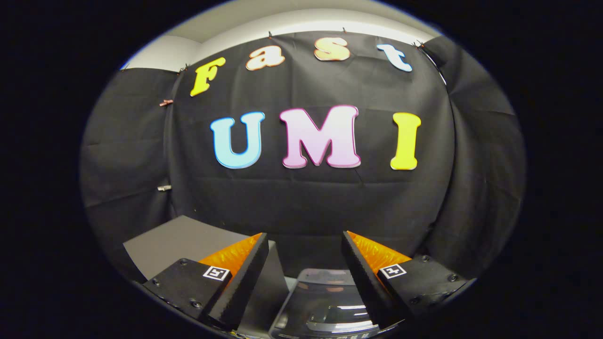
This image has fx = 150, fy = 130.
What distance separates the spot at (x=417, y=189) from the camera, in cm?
63.9 centimetres
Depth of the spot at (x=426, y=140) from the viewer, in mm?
588 millimetres
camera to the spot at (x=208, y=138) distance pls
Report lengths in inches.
28.2 inches
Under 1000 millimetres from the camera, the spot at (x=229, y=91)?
Yep
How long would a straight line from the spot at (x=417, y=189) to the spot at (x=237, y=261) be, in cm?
84.6 centimetres
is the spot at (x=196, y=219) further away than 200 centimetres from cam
Nope
